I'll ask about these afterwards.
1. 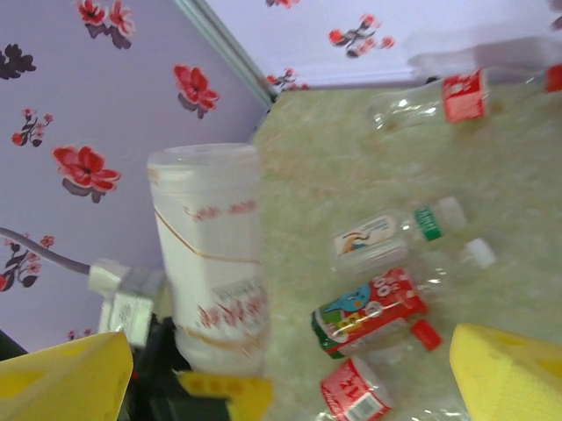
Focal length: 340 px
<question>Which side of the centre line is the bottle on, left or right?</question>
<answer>right</answer>
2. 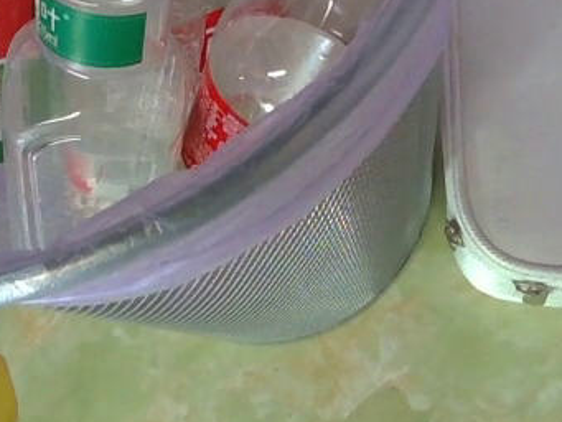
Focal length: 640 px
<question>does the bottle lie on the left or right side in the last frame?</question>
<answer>left</answer>
